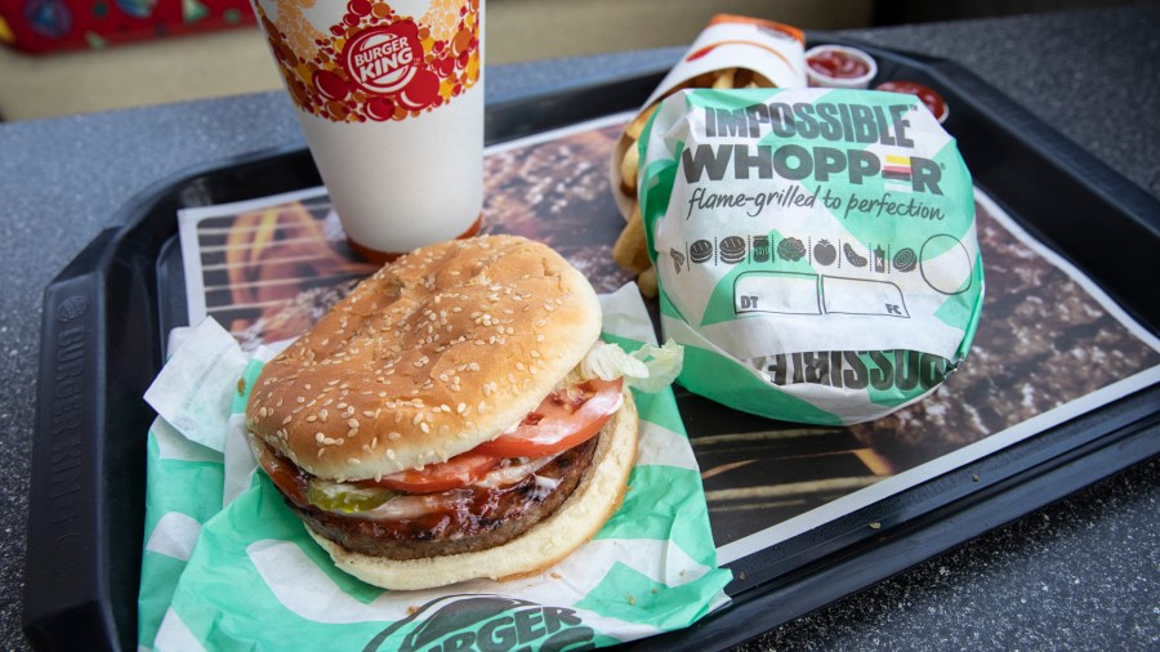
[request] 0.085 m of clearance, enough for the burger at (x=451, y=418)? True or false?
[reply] false
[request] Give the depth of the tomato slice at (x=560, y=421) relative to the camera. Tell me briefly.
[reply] Somewhere near 0.306 m.
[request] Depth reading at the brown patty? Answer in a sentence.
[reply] The camera is 0.296 m from the brown patty.
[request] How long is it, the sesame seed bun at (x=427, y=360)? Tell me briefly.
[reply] 0.109 m, roughly.
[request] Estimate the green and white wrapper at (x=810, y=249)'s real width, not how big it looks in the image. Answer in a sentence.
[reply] That'd be about 0.119 m.
